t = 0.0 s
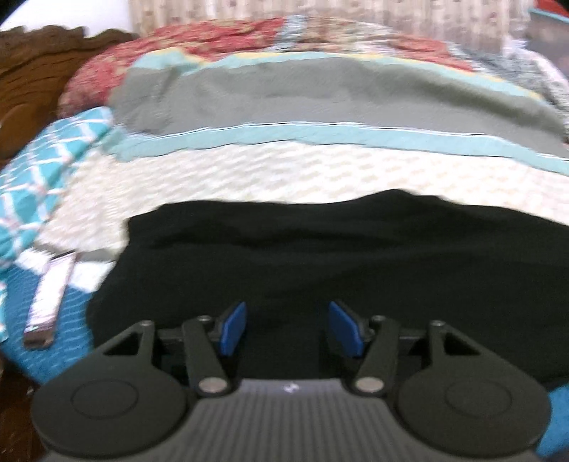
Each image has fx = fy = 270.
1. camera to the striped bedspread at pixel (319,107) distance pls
51.7 centimetres.
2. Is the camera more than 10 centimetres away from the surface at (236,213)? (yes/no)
Yes.
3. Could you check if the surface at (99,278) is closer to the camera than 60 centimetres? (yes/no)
Yes.
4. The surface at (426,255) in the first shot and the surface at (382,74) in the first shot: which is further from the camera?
The surface at (382,74) in the first shot.
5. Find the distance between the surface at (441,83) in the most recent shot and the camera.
47.3 centimetres.
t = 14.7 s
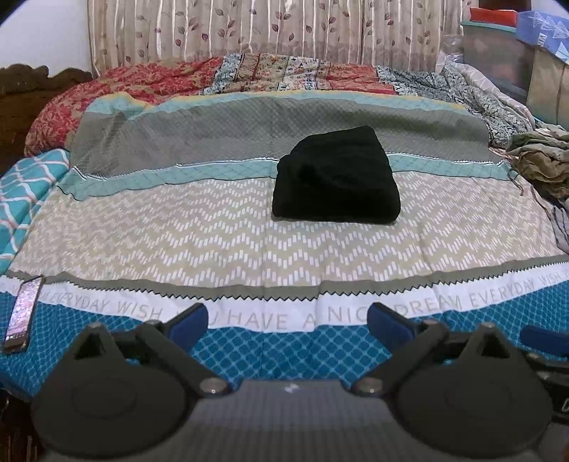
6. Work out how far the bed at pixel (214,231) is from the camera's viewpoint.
38.6 centimetres.
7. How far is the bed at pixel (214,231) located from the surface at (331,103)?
48.4 centimetres.
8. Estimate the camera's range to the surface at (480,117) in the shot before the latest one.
46.6 centimetres.
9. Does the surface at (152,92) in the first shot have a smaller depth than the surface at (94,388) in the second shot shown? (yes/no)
No.
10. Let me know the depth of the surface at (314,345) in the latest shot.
24.3 centimetres.
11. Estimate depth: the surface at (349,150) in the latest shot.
42.1 centimetres.
